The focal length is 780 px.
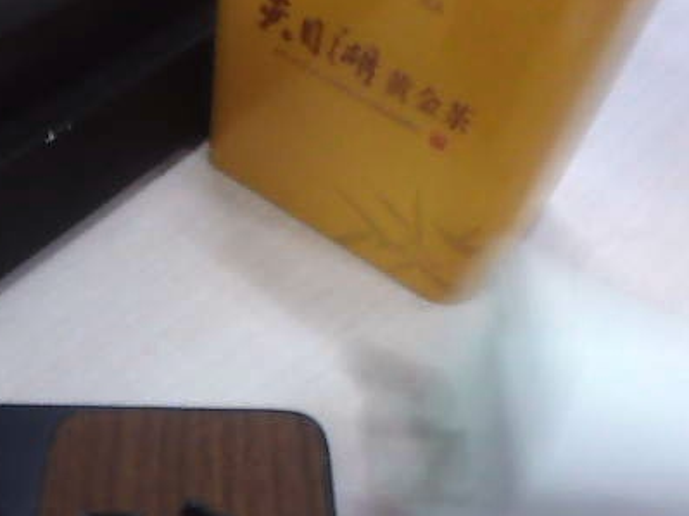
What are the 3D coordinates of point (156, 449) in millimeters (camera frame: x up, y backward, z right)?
(-30, -120, -30)

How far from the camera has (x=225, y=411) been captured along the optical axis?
0.127m

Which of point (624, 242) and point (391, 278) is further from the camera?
point (624, 242)

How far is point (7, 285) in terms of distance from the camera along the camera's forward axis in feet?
0.560

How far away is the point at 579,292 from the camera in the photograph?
0.203 meters

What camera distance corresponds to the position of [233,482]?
11.9 cm

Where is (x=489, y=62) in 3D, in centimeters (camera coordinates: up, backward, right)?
(3.5, -14.6, 2.6)

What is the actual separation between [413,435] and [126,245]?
8.0 cm

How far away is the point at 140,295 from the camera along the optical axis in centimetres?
17.6

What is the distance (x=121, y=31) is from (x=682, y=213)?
6.29 inches

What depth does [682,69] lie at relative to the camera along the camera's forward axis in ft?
0.912

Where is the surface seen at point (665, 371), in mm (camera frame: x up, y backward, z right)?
(-27, -192, 76)

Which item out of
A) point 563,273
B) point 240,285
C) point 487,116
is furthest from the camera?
point 563,273

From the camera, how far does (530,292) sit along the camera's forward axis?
7.86 inches

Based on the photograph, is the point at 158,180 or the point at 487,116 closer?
the point at 487,116

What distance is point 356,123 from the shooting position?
0.172m

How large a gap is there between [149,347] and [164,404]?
0.015 m

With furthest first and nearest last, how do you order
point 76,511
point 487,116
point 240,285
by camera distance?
point 240,285 > point 487,116 > point 76,511

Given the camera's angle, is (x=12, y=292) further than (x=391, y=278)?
No

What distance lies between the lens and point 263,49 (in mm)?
174

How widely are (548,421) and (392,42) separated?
88mm

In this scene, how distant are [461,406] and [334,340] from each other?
0.105ft

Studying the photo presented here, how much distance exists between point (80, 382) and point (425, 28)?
0.098 metres
